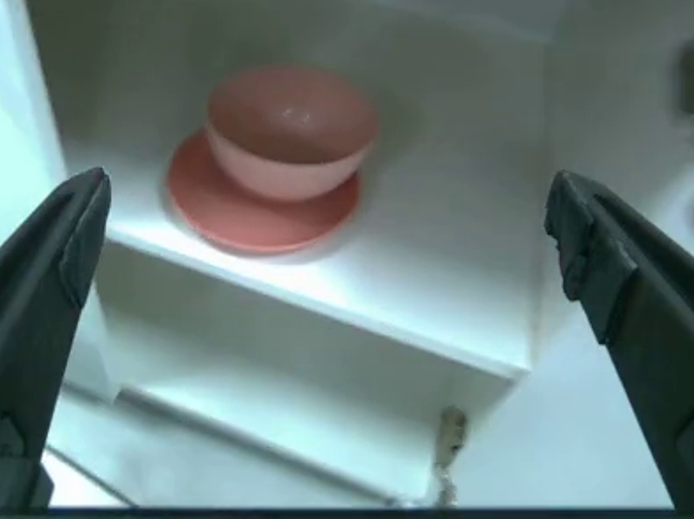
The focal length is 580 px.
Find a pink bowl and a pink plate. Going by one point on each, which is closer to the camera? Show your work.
Pink bowl: pixel (292, 119), depth ≈ 50.9 cm
Pink plate: pixel (253, 225), depth ≈ 45.6 cm
Depths: 45.6 < 50.9
Closer: pink plate
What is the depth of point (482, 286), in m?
0.443
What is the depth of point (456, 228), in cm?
47.8
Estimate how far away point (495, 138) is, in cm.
55.5
